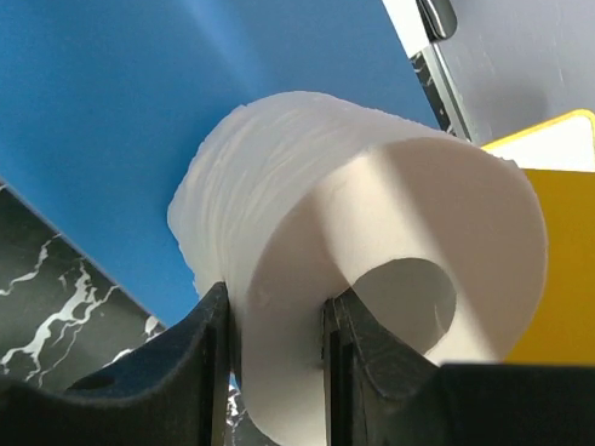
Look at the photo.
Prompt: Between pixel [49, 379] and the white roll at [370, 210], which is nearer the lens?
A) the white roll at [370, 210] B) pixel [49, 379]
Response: A)

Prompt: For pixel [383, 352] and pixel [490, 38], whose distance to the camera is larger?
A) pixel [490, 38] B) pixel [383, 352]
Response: A)

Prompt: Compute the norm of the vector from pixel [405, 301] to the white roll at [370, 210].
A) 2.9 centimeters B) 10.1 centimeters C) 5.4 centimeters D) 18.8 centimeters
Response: C)

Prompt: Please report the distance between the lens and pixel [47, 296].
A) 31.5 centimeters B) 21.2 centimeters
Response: A)

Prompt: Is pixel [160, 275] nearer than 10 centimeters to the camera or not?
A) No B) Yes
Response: A)

